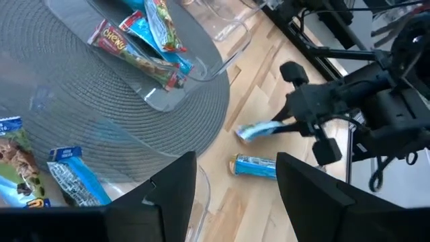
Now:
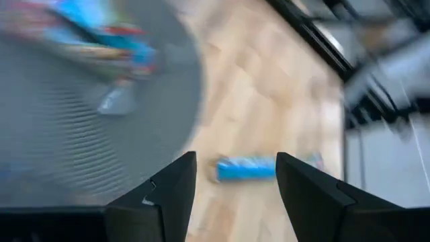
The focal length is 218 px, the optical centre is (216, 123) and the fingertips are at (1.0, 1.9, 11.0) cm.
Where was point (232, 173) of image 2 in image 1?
[248, 169]
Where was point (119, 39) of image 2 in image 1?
[170, 55]
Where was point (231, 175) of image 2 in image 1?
[246, 170]
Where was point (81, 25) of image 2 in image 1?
[148, 43]
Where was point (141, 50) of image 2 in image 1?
[183, 64]
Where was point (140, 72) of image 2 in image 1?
[181, 81]
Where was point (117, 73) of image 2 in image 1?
[165, 80]
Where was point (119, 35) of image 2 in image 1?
[170, 52]
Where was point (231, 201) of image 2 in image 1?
[245, 192]
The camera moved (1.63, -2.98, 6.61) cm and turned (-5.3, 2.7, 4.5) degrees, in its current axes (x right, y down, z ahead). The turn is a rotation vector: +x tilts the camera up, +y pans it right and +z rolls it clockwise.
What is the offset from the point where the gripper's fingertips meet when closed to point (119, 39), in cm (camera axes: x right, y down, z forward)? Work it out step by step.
Match in image 1: (170, 55)
Lens distortion: small
With the camera's turn undone = (170, 55) rotated by (5.3, -2.7, -4.5) degrees = (151, 36)
Parallax in x = 151 - 119 = 32 px
Pixels from centre = 151 - 216 = -65 px
Depth = (focal length * move right - pixels from centre * move ahead) / parallax = (218 * 1.63 - (-65) * 6.61) / 32 = (355.34 - (-429.65)) / 32 = 784.99 / 32 = 24.5 cm
Right of the camera = (x - centre x) * depth / focal length = (119 - 216) * 24.5 / 218 = -10.9 cm
Down from the camera = (y - centre y) * depth / focal length = (39 - 123) * 24.5 / 218 = -9.4 cm
From the fingertips = (right, down, depth) - fingertips = (-10.9, -9.4, 24.5) - (1.0, 1.9, 11.0) = (-11.9, -11.3, 13.5) cm
Between the fingers? no
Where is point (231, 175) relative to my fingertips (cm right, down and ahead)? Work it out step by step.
Match in image 1: (246, 170)
Lens distortion: small
With the camera's turn undone = (246, 170) rotated by (5.3, -2.7, -4.5) degrees = (238, 147)
Parallax in y = 147 - 175 = -28 px
Pixels from centre = 147 - 123 = 24 px
Depth = (focal length * move down - pixels from centre * move ahead) / parallax = (218 * (-2.98) - 24 * 6.61) / (-28) = (-649.64 - 158.64) / (-28) = -808.28 / (-28) = 28.9 cm
Right of the camera = (x - centre x) * depth / focal length = (231 - 216) * 28.9 / 218 = 2.0 cm
Down from the camera = (y - centre y) * depth / focal length = (175 - 123) * 28.9 / 218 = 6.9 cm
From the fingertips = (right, down, depth) - fingertips = (2.0, 6.9, 28.9) - (1.0, 1.9, 11.0) = (1.0, 5.0, 17.9) cm
Between the fingers? no
